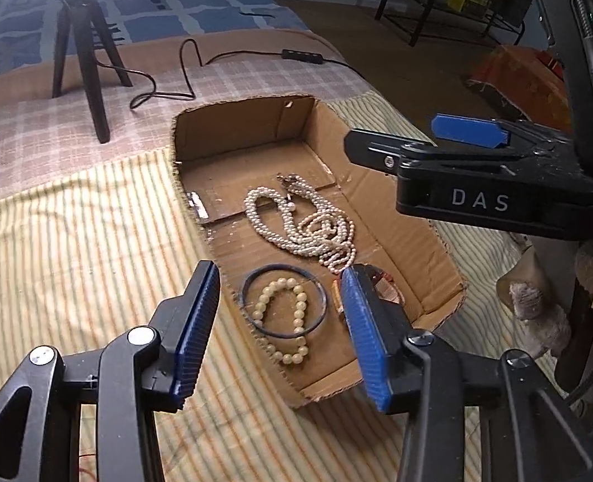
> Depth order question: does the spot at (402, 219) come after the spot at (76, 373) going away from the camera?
Yes.
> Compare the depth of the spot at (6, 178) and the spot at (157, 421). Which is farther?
The spot at (6, 178).
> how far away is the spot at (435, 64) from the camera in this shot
It's roughly 1.514 m from the lens.
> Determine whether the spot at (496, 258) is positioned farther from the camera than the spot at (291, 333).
Yes.
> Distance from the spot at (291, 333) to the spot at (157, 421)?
Looks like 0.122 m.
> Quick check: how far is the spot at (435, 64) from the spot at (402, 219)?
About 1.627 m apart.
